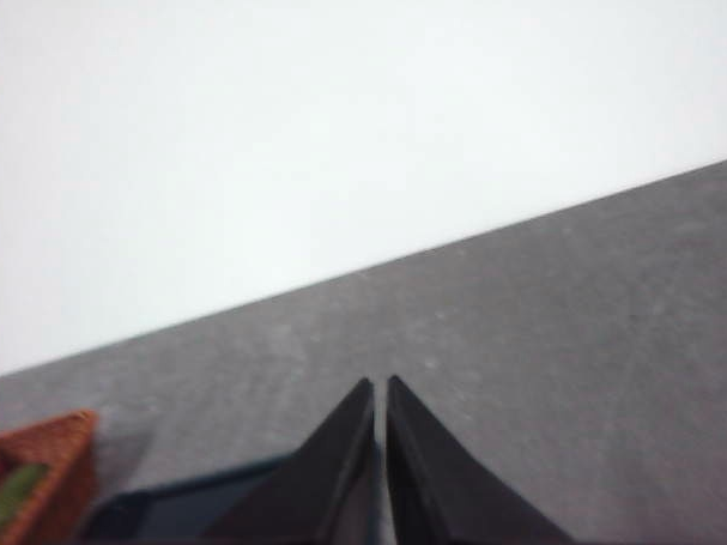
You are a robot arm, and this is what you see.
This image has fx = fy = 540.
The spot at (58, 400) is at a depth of 734 millimeters.
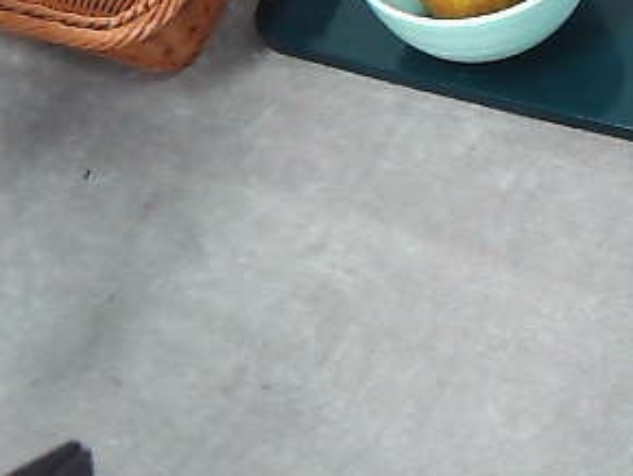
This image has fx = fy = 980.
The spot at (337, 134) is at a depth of 480 millimeters.
